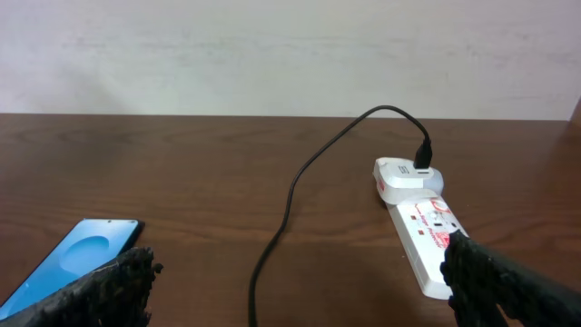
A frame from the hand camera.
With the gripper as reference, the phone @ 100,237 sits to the left.
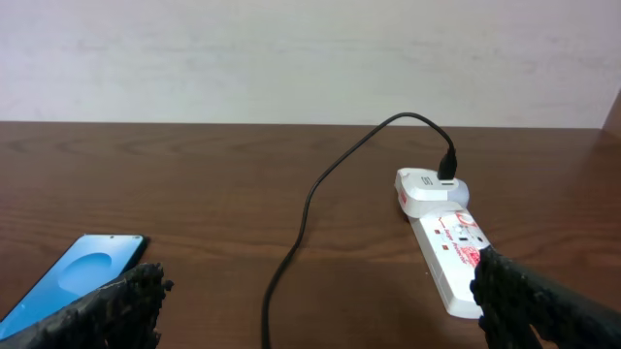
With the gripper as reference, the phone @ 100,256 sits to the left.
